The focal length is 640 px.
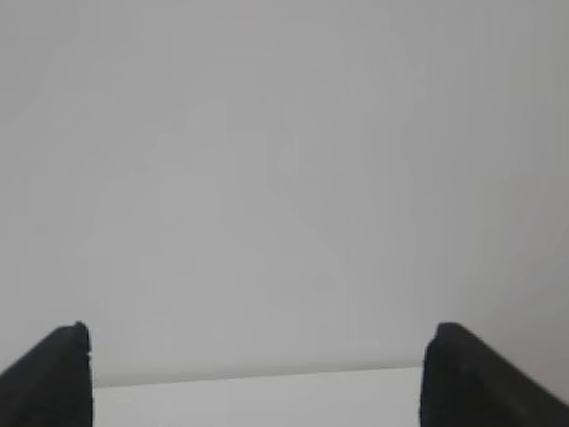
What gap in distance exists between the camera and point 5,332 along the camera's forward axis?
2.241ft

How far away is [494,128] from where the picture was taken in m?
0.640

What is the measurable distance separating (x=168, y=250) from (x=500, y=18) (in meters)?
0.390

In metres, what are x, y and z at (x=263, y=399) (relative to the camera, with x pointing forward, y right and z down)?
(0.688, -0.023, 0.200)

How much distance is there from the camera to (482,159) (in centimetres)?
65.3

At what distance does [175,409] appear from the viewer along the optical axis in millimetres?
672

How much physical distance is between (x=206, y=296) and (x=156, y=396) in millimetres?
122

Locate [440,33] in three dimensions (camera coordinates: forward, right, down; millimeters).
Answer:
(599, 144, -167)

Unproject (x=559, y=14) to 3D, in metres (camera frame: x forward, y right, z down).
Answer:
(0.602, 0.252, -0.182)

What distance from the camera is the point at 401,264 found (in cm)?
69.8

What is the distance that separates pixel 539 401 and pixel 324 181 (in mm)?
556

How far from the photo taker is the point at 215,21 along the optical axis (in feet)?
1.878

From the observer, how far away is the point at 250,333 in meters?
0.716

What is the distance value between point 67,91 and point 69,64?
25mm

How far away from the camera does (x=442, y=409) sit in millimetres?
113

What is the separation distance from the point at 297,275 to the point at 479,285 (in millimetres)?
204

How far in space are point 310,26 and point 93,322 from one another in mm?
383

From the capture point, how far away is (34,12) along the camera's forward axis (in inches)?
21.77
